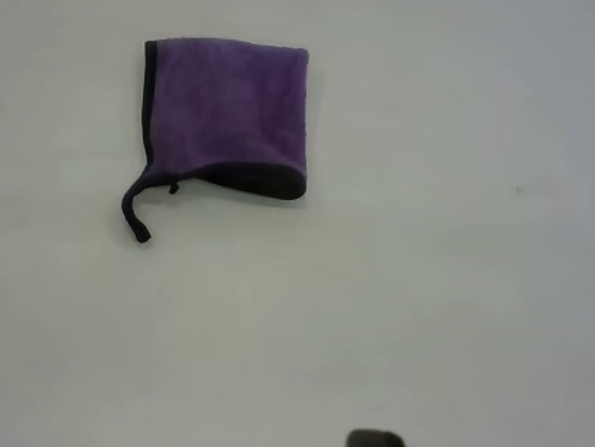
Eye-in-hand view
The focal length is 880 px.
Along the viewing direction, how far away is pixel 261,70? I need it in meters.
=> 0.601
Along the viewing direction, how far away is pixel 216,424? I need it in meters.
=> 0.482
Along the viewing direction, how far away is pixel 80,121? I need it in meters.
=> 0.583
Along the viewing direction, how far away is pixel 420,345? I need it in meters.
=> 0.518
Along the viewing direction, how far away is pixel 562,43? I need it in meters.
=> 0.651
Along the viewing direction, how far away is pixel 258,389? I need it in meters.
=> 0.494
